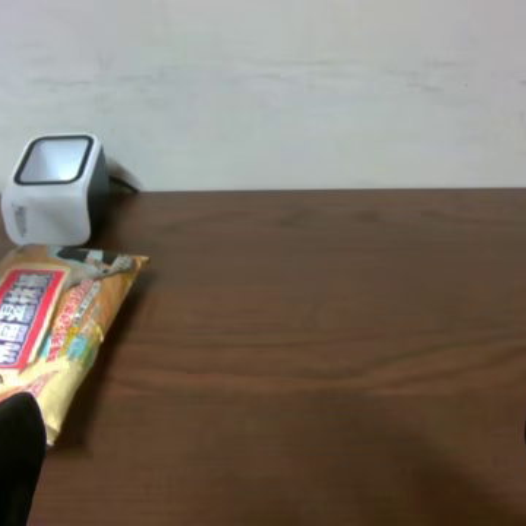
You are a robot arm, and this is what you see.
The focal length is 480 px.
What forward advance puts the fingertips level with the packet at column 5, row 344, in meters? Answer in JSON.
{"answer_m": 0.181}
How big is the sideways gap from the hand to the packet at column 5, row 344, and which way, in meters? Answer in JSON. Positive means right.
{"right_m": -0.176}
